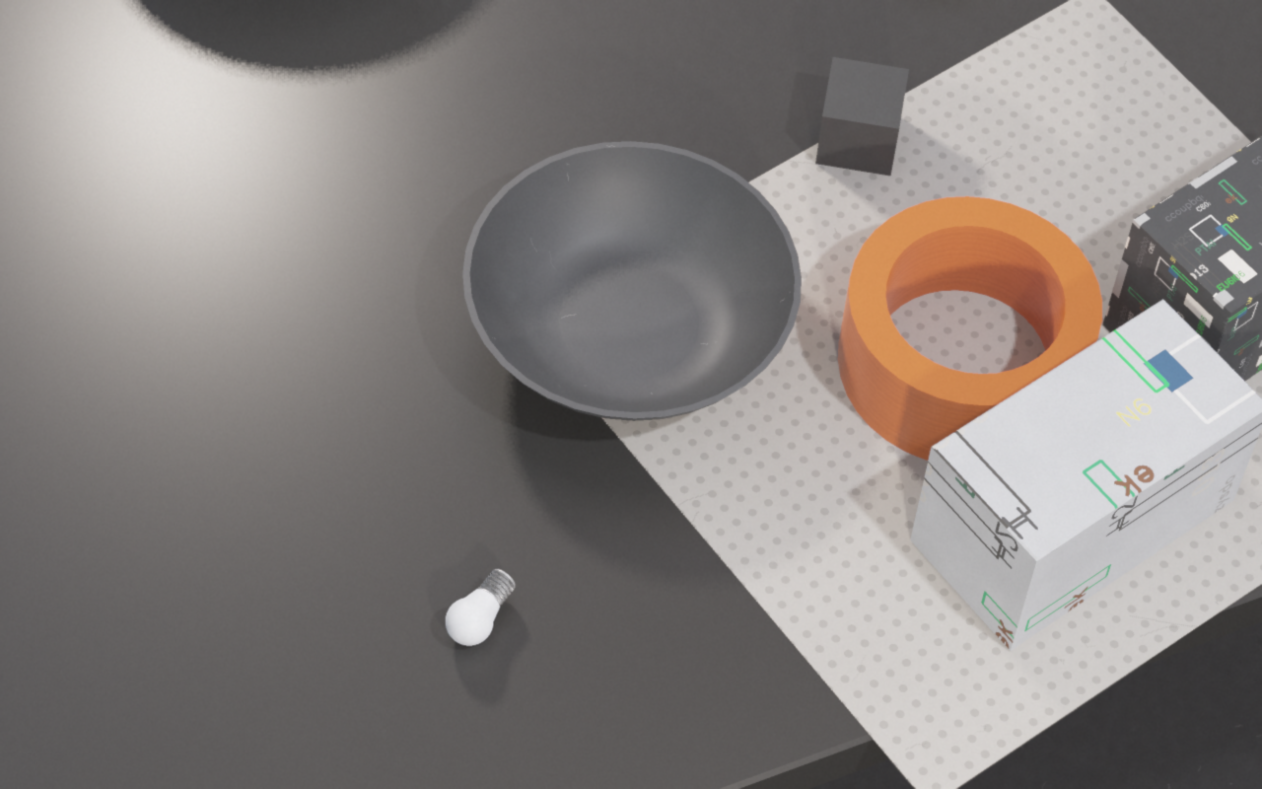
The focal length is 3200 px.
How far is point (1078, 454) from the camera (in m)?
1.274
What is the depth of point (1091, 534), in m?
1.265
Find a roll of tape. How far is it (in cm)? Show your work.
Location: (958, 260)
Edge pixels: (843, 385), (1061, 231)
Apparent span = √((1061 - 843)² + (385 - 231)²) = 267 px
Physical span ≈ 11.4 cm
Depth = focal length · physical span / apparent span = 3200 · 11.4 / 267 = 136.6 cm
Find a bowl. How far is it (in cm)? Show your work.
Location: (632, 280)
Edge pixels: (464, 266), (800, 295)
Apparent span = √((800 - 464)² + (295 - 266)²) = 337 px
Physical span ≈ 14.3 cm
Depth = focal length · physical span / apparent span = 3200 · 14.3 / 337 = 135.8 cm
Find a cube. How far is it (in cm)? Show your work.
Location: (862, 116)
Edge pixels: (853, 170), (870, 63)
Apparent span = √((870 - 853)² + (170 - 63)²) = 108 px
Physical span ≈ 4.8 cm
Depth = focal length · physical span / apparent span = 3200 · 4.8 / 108 = 142.2 cm
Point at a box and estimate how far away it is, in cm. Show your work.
Location: (1086, 472)
Edge pixels: (939, 570), (1233, 372)
Apparent span = √((1233 - 939)² + (570 - 372)²) = 354 px
Physical span ≈ 14.5 cm
Depth = focal length · physical span / apparent span = 3200 · 14.5 / 354 = 131.1 cm
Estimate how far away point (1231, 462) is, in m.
1.312
